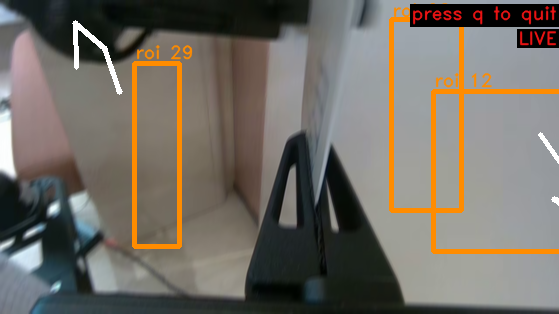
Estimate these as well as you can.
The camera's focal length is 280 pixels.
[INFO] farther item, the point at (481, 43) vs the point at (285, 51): the point at (285, 51)
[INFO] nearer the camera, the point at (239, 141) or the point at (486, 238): the point at (486, 238)
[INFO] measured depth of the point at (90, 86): 655 millimeters
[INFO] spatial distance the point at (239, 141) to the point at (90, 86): 472 millimeters
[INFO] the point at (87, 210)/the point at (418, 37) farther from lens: the point at (87, 210)
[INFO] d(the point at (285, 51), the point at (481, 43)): 298 millimeters
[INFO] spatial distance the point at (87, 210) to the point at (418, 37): 1249 millimeters
